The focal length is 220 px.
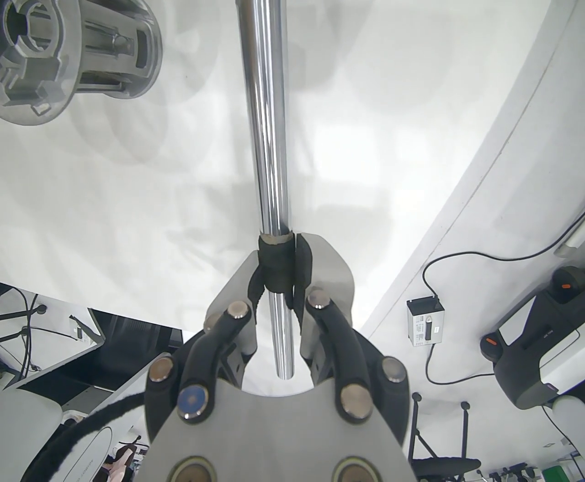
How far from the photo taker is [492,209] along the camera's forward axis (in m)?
0.696

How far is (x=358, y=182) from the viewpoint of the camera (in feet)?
0.397

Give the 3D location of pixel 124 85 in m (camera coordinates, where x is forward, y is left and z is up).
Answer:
(0.095, 0.075, 0.075)

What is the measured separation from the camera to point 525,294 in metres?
0.870

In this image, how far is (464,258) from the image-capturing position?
2.629 feet

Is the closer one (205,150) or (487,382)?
(205,150)

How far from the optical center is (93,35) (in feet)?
0.210

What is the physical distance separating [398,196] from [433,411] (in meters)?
1.882

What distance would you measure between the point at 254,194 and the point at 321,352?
0.091 metres

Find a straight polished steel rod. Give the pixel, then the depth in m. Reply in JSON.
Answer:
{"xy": [264, 114], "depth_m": 0.081}

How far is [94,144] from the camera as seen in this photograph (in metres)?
0.120

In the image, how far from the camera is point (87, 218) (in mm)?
150

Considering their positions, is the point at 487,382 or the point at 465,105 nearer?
the point at 465,105

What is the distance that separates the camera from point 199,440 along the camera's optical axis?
5.1 centimetres

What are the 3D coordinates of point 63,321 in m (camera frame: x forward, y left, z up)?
(1.212, 1.288, -0.441)

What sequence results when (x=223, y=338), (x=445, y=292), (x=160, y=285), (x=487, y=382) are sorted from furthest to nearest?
(x=487, y=382), (x=445, y=292), (x=160, y=285), (x=223, y=338)

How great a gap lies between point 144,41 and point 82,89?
0.032 m

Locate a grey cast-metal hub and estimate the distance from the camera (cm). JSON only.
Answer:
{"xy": [77, 55], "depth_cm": 5.4}

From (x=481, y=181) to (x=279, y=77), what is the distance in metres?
0.860
